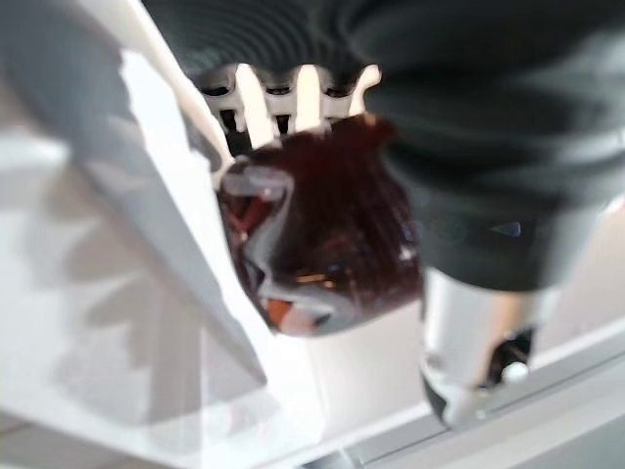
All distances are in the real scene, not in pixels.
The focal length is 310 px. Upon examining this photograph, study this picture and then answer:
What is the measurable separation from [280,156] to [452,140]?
64mm

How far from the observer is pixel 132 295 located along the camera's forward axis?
102 mm

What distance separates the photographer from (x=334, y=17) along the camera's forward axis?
0.067 metres

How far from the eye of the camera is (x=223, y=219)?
0.363 ft

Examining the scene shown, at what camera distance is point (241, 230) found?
10.5 cm

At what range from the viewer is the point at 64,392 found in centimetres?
9.4

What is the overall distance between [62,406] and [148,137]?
97 millimetres

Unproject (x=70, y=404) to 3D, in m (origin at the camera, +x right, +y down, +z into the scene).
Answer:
(-0.078, 0.055, 0.097)

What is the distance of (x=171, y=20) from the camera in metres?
0.076

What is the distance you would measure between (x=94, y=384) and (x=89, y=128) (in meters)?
0.081

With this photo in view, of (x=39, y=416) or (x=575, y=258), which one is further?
(x=39, y=416)

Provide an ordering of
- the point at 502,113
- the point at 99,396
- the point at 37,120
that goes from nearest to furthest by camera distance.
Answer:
the point at 502,113 → the point at 37,120 → the point at 99,396

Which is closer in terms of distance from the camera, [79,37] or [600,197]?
[600,197]

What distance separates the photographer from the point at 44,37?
0.287ft

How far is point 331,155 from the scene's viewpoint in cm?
10.5

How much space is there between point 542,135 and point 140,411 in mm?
146

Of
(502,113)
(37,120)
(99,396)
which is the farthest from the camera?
(99,396)

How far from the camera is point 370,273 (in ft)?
0.322

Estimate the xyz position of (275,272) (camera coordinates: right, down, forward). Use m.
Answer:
(-0.012, 0.013, 0.101)

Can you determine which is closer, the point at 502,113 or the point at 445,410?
the point at 502,113

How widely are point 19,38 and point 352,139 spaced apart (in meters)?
0.094

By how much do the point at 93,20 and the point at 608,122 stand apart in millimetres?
149

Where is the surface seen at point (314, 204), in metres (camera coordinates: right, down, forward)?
(0.001, -0.010, 0.102)
